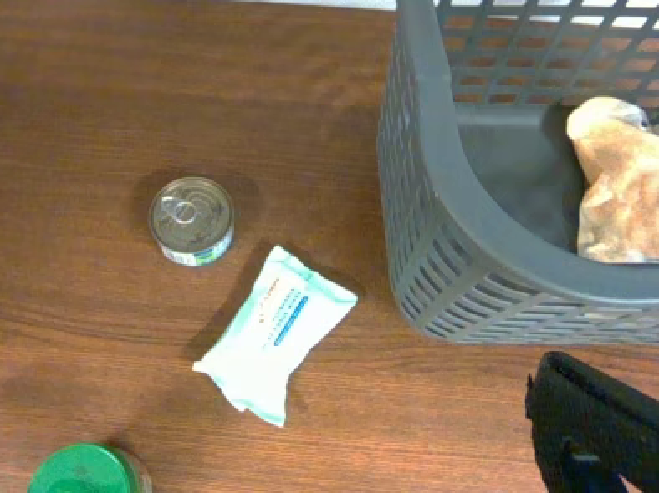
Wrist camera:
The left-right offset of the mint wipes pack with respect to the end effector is 2.2 centimetres right.
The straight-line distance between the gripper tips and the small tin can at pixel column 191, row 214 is 39.4 centimetres.
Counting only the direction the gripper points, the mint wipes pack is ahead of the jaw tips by 29.0 centimetres.
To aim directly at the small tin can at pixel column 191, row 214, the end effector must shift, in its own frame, down.
